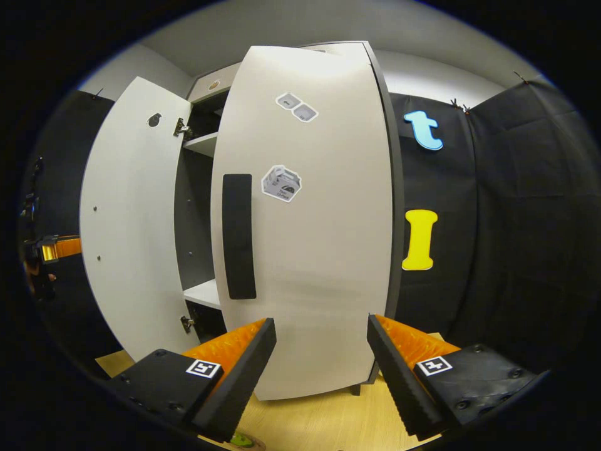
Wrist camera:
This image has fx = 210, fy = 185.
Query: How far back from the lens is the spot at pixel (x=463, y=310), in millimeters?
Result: Its depth is about 721 mm.
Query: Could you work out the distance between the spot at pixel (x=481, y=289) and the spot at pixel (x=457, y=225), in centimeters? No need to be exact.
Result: 40 cm or so.
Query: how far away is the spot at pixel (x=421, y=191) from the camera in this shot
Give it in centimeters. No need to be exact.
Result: About 80 cm.
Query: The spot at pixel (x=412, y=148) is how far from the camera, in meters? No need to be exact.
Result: Maybe 0.80 m.
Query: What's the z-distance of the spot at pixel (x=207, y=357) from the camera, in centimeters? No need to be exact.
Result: Roughly 8 cm from the viewpoint.
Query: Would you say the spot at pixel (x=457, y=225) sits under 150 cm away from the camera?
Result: Yes
